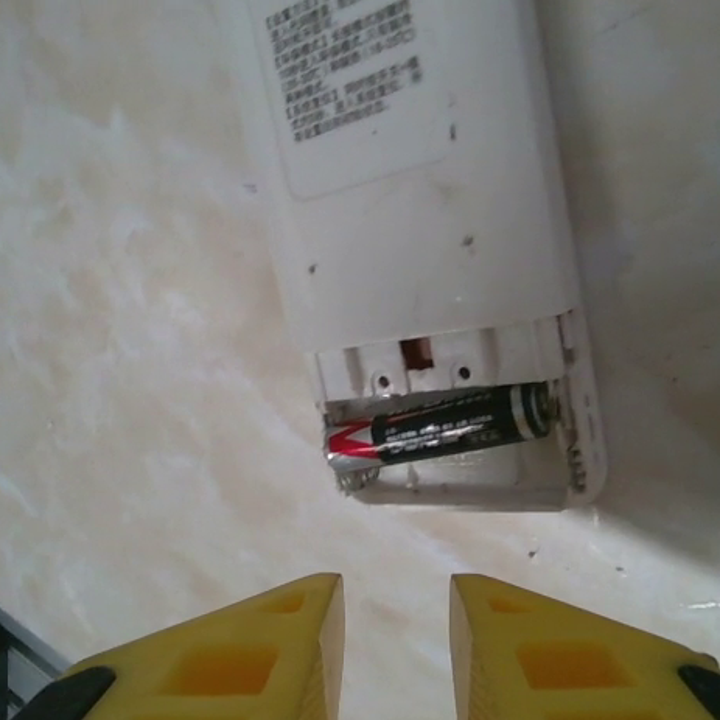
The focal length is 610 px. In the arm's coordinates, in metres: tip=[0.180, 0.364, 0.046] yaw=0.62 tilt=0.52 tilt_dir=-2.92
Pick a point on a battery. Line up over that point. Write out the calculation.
Battery: pixel (440, 423)
Where the gripper would land: (472, 513)
Error right in the picture: about -0.003 m
Error up in the picture: about 0.022 m
Picture right, in the arm's axes = (cos(yaw), sin(yaw)) = (cos(0.62), sin(0.62)) = (0.814, 0.581)
Picture up, in the arm's axes = (-sin(yaw), cos(yaw)) = (-0.581, 0.814)
Move = error right * picture right + error up * picture up = -0.003 * (0.814, 0.581) + 0.022 * (-0.581, 0.814) = (-0.015, 0.016) m
Goal = tip + move = (0.180, 0.364) + (-0.015, 0.016) = (0.165, 0.380) m
Distance to move = sqrt((-0.015)^2 + 0.016^2) = 0.022 m
Lined up before moving (within 0.02 m)? 0.022 >= 0.02, so no
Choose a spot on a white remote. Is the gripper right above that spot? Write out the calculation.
White remote: pixel (425, 257)
Where the gripper would land: (472, 513)
Error right in the picture: about -0.004 m
Error up in the picture: about 0.051 m
Picture right, in the arm's axes = (cos(yaw), sin(yaw)) = (cos(0.62), sin(0.62)) = (0.814, 0.581)
Picture up, in the arm's axes = (-sin(yaw), cos(yaw)) = (-0.581, 0.814)
Move = error right * picture right + error up * picture up = -0.004 * (0.814, 0.581) + 0.051 * (-0.581, 0.814) = (-0.033, 0.039) m
Goal = tip + move = (0.180, 0.364) + (-0.033, 0.039) = (0.147, 0.403) m
Distance to move = sqrt((-0.033)^2 + 0.039^2) = 0.051 m
Lined up (within 0.02 m)? 0.051 >= 0.02, so no
